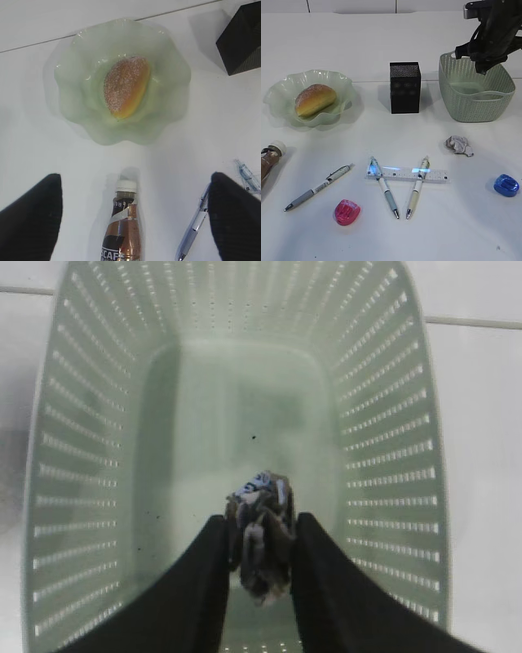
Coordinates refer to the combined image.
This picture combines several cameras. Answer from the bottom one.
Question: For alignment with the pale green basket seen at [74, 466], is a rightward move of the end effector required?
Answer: no

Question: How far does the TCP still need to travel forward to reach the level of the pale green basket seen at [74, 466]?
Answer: That'd be 0.058 metres.

